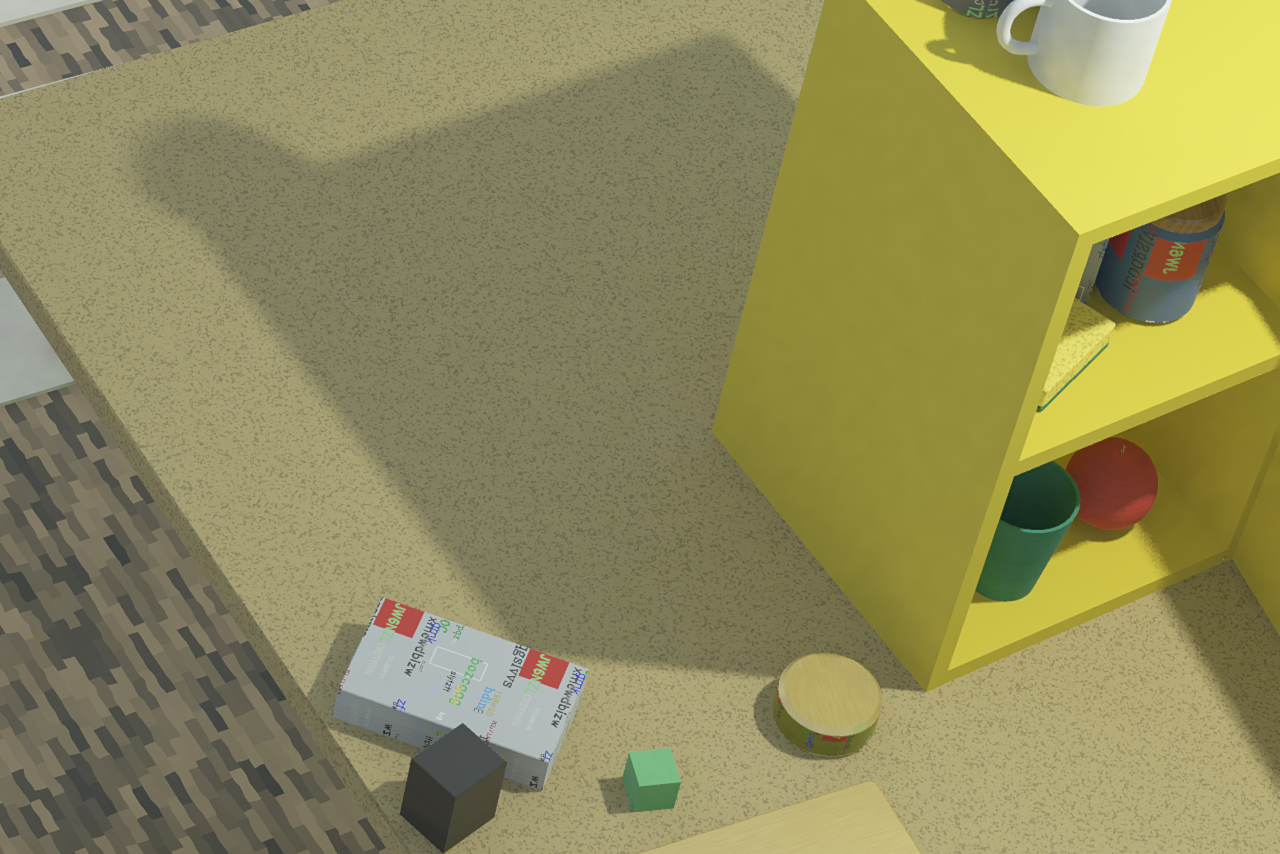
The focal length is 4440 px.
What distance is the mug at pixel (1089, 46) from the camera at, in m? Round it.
3.3 metres
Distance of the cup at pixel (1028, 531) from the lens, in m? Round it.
3.6 metres
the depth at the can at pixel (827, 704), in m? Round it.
3.5 metres
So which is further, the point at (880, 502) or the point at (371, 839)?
the point at (371, 839)
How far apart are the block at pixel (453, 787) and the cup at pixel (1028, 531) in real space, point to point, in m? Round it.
0.5 metres
